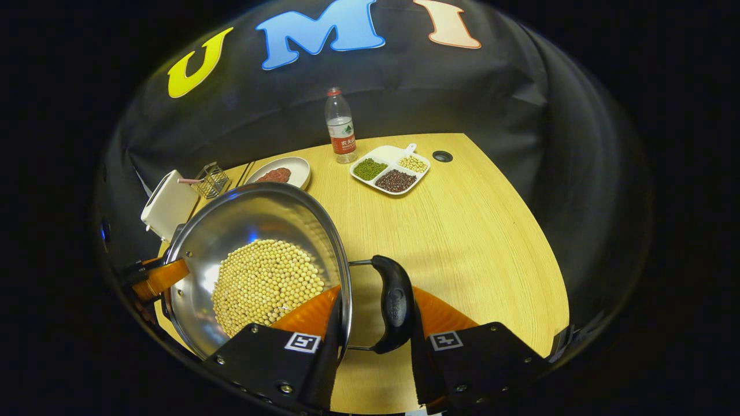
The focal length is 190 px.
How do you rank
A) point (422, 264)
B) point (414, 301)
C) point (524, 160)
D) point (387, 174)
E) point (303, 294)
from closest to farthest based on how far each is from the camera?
point (414, 301) < point (303, 294) < point (422, 264) < point (387, 174) < point (524, 160)

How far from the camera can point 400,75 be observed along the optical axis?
38.1 cm

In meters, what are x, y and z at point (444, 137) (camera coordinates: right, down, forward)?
(0.238, -0.276, 0.525)

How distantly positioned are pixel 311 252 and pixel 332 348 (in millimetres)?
143

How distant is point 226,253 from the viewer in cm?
20.4

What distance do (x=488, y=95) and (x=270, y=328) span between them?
0.732 meters

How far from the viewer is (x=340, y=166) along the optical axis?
1.556 ft

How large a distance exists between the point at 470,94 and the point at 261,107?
657mm

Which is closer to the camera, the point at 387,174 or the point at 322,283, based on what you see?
the point at 322,283

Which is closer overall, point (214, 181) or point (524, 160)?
point (214, 181)

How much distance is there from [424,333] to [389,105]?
23.10 inches

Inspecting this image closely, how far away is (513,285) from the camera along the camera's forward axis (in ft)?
0.707

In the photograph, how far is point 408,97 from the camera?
17.48 inches

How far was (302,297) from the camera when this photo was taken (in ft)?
0.550

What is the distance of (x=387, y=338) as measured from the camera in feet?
0.296

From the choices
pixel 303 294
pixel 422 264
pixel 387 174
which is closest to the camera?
pixel 303 294

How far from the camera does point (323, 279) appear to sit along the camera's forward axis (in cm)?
17.7

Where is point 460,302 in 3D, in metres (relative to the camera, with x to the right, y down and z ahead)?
(0.131, 0.150, 0.220)

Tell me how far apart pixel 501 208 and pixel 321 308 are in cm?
38.7

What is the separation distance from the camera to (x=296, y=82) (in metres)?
0.373

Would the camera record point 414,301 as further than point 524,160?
No

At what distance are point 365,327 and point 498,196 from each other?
1.275 ft

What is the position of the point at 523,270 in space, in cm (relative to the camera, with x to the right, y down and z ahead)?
(26.7, 11.6, 22.8)
